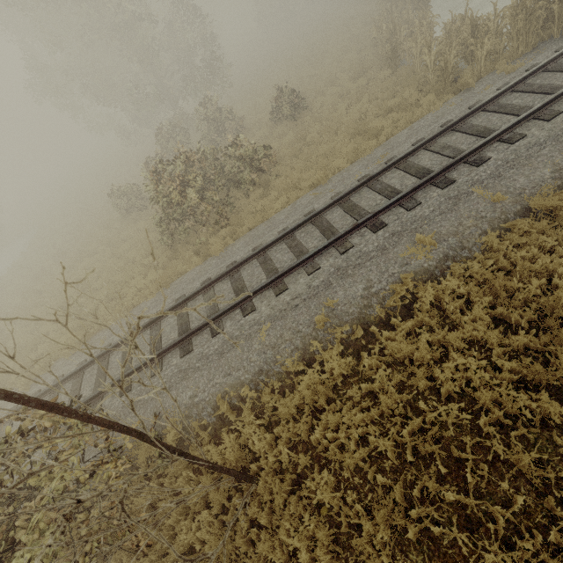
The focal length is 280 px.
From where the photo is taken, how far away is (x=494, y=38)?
407 inches

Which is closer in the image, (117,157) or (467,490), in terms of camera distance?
(467,490)

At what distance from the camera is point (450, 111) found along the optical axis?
9641mm

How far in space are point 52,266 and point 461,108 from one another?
79.3 feet

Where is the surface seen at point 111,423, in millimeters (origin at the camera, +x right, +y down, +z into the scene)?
(-1936, 1616, 3201)

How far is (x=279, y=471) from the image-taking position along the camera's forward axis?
5527mm

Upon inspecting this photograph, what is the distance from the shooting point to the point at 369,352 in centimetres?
623

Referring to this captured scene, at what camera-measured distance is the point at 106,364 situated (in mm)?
8969

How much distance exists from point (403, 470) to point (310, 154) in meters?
11.8

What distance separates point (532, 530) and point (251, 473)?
14.2 feet

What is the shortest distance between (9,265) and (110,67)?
68.4ft

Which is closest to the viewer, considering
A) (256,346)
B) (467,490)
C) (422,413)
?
(467,490)

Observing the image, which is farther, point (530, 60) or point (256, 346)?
point (530, 60)

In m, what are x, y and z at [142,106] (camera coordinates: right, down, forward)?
(-11.49, -14.48, 23.34)

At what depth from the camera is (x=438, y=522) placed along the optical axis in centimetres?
418

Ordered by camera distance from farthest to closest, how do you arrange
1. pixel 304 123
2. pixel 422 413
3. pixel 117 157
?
pixel 117 157 > pixel 304 123 > pixel 422 413

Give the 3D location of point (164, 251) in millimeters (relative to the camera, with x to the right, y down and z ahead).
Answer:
(-5454, -1420, 13172)

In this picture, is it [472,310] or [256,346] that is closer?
[472,310]

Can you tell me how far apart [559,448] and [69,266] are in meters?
21.8

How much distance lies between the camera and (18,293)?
61.7 ft
